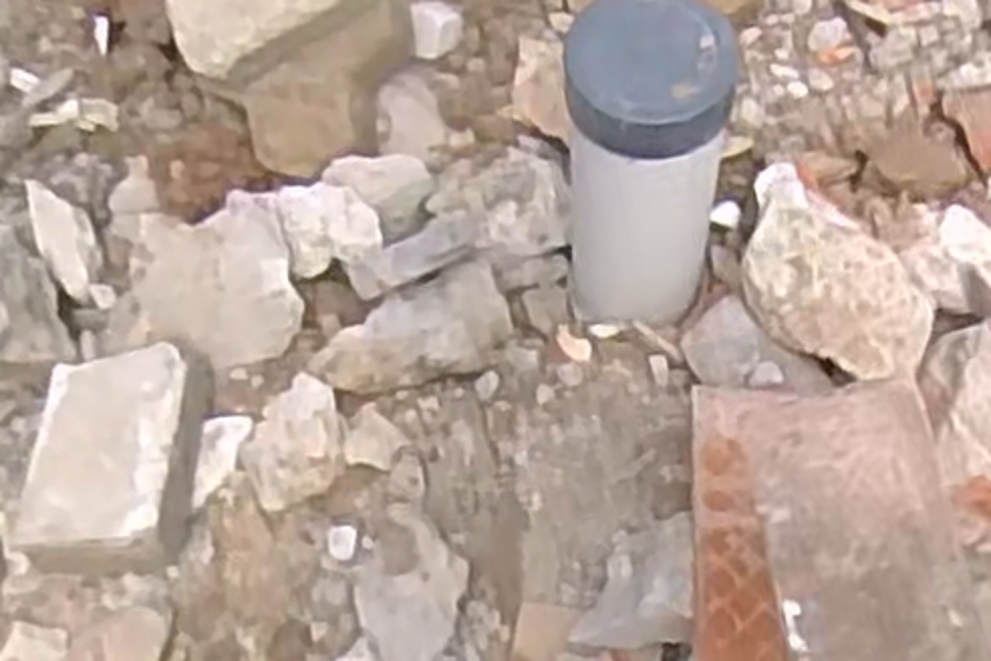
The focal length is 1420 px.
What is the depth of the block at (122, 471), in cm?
110.5
